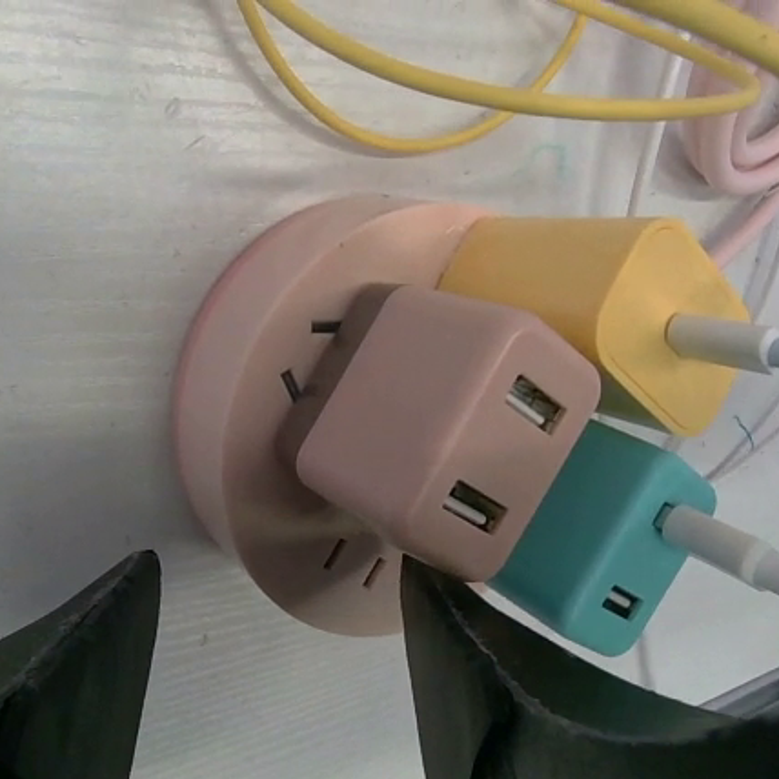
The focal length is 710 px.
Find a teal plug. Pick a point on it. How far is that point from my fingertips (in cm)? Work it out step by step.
Where the fingertips would meet: pixel (282, 560), depth ~ 14.8 cm
Teal plug: pixel (590, 568), depth ~ 12.9 cm
Forward = object depth - fingertip depth = 12.9 - 14.8 = -1.9 cm
Right of the fingertips ~ 5.7 cm
Down from the fingertips ~ -0.1 cm
Distance = sqrt(forward**2 + right**2 + down**2) = sqrt((-1.9)**2 + 5.7**2 + (-0.1)**2) = 6.0 cm
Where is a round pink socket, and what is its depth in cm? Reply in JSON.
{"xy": [312, 556], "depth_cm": 15.1}
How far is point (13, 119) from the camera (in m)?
0.126
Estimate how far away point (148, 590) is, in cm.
13.5
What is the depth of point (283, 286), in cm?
12.9
